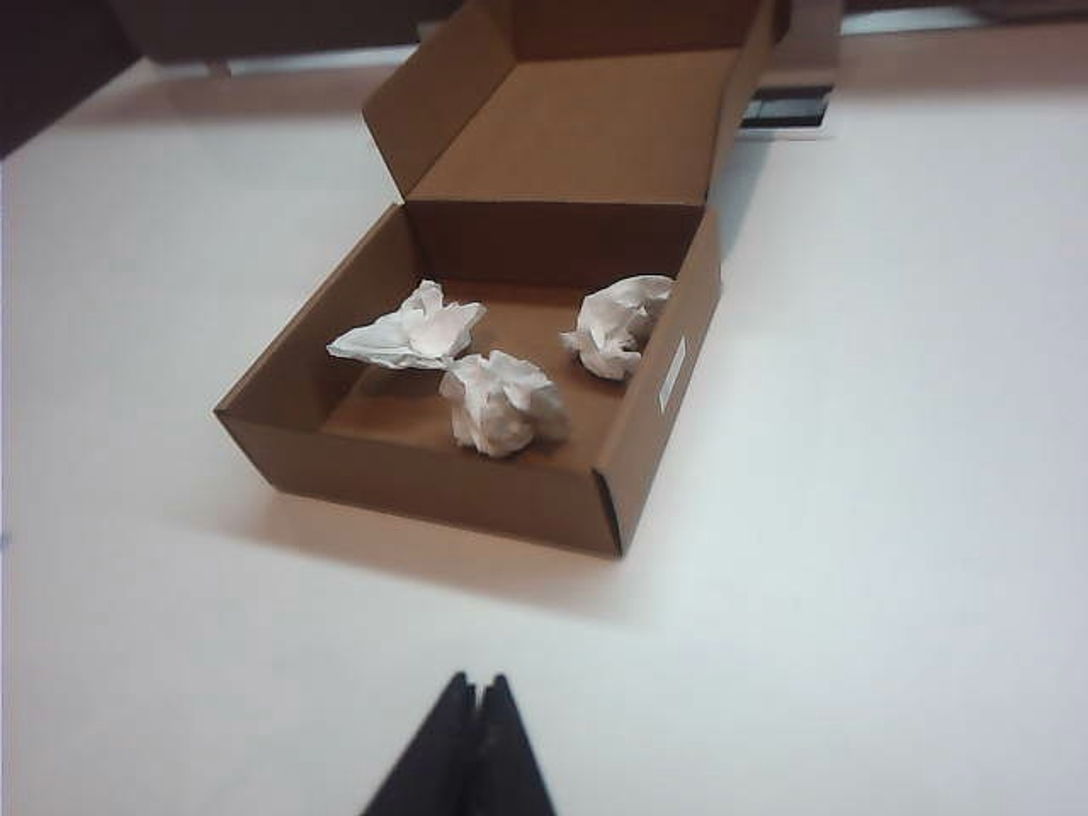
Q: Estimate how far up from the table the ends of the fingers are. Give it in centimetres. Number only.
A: 20.3
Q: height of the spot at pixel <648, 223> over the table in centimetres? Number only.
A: 4.8
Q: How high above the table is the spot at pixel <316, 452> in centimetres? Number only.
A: 4.6
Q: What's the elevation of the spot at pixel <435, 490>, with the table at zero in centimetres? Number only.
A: 3.1
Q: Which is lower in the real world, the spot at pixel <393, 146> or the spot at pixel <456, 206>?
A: spot at pixel <456, 206>
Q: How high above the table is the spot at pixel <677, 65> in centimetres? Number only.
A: 6.1
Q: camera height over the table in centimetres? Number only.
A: 29.4
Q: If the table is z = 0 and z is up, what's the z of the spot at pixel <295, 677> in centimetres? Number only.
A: 0.0
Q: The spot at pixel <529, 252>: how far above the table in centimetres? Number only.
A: 2.4
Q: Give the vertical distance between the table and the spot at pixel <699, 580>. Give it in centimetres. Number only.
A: 0.0
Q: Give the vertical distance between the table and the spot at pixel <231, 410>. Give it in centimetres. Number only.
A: 5.9
